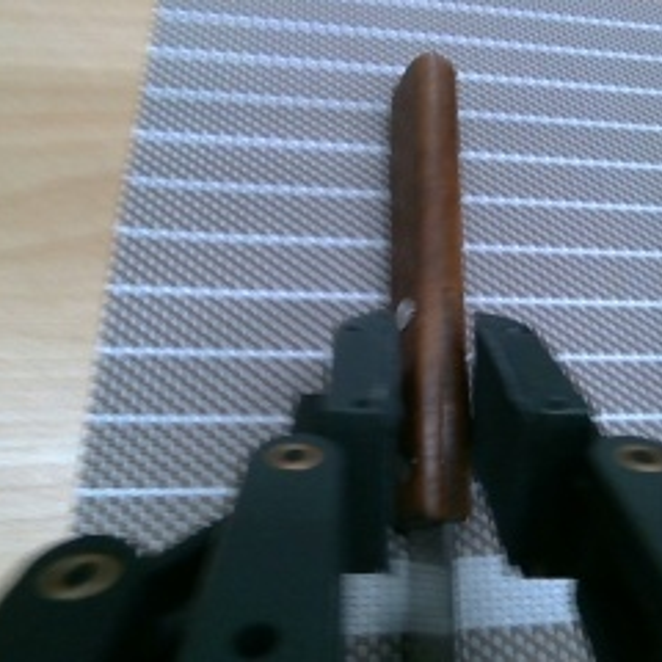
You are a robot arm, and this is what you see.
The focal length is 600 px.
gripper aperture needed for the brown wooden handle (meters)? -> About 0.012 m
